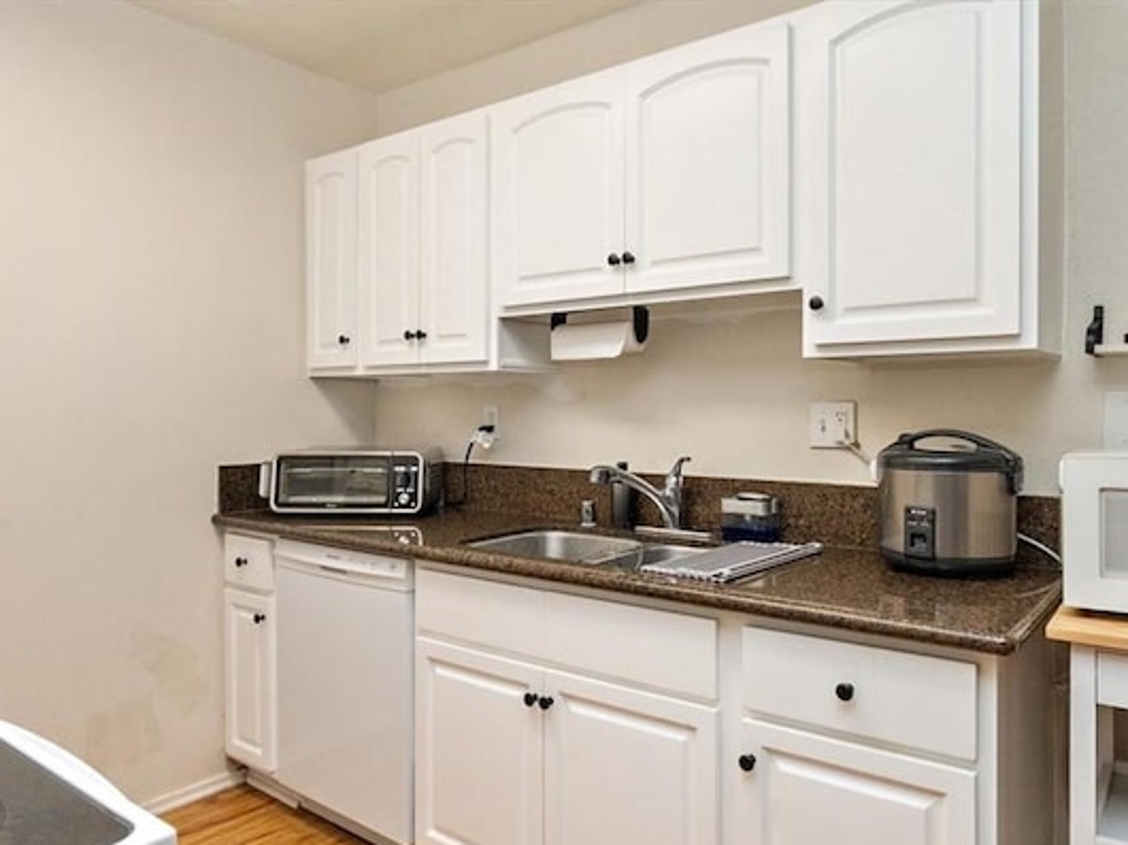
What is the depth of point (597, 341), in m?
2.256
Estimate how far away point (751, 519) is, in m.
2.111
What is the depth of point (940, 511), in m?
1.591
